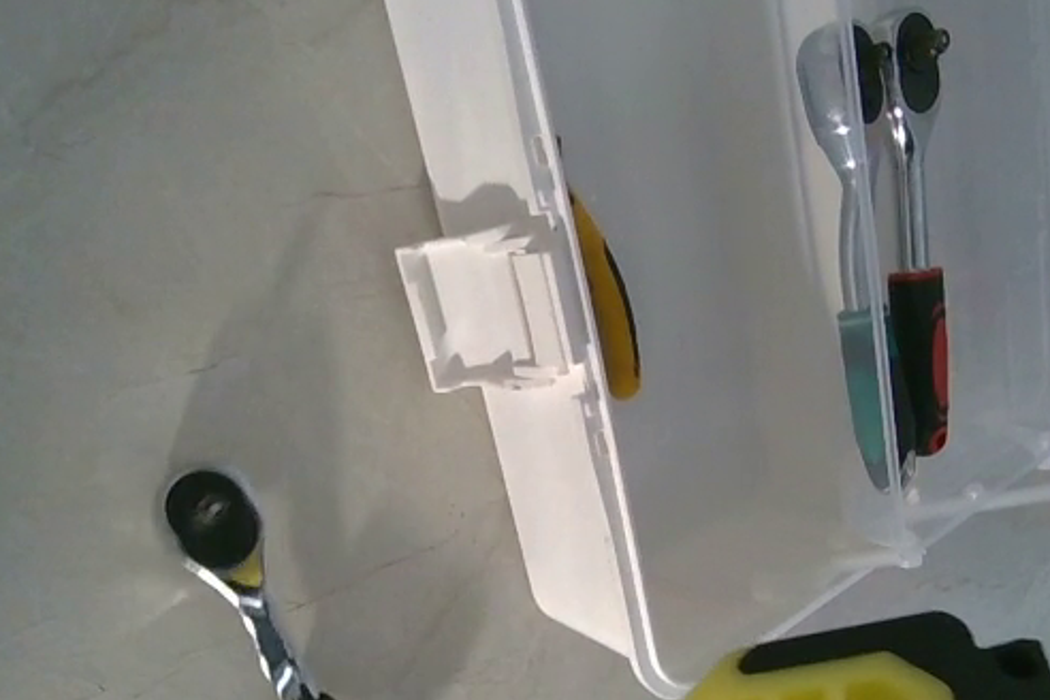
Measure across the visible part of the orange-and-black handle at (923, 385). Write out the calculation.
Physical span: about 6.5 cm
Opposite edges: (915, 271), (928, 456)
Apparent span = sqrt((928 - 915)^2 + (456 - 271)^2) = 185 px
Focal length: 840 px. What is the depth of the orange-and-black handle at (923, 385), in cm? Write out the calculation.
Depth = focal length * physical span / apparent span = 840 * 6.5 / 185 = 29.5 cm
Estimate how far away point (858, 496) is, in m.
0.298
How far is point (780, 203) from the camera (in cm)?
36.4
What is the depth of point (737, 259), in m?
0.354
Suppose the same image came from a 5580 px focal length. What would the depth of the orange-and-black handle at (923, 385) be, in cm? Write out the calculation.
Depth = focal length * physical span / apparent span = 5580 * 6.5 / 185 = 196.1 cm
